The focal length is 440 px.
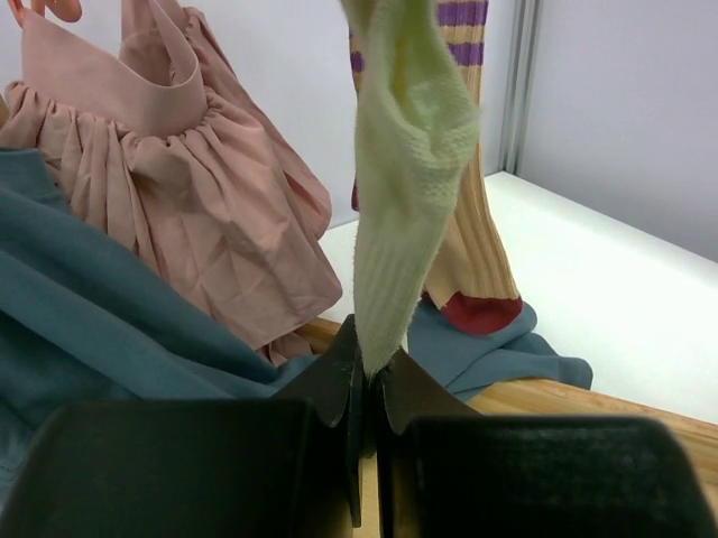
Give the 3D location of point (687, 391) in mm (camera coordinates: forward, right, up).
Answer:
(384, 286, -108)

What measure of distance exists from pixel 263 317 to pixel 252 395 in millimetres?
80

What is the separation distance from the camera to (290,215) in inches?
12.77

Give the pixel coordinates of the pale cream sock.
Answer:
[404,168]

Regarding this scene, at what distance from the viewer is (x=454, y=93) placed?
72 mm

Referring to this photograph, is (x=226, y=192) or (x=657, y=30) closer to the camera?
(x=226, y=192)

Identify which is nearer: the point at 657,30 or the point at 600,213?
the point at 657,30

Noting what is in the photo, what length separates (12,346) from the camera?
0.206 meters

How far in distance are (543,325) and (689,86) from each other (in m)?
0.368

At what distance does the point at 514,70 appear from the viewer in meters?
0.738

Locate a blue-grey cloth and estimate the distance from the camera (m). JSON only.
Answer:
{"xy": [90, 325], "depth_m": 0.214}

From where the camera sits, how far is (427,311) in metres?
0.396

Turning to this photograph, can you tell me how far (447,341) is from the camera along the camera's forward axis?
364 mm

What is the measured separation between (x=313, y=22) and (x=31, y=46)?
1.194ft

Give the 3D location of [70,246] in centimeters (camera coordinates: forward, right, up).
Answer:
(22.7, -15.4, 1.2)

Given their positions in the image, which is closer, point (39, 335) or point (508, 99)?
point (39, 335)

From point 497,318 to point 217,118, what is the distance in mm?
262

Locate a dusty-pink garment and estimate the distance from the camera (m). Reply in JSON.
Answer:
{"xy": [191, 202], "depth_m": 0.302}

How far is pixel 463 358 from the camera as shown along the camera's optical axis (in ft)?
1.152

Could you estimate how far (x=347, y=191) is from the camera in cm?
69.5
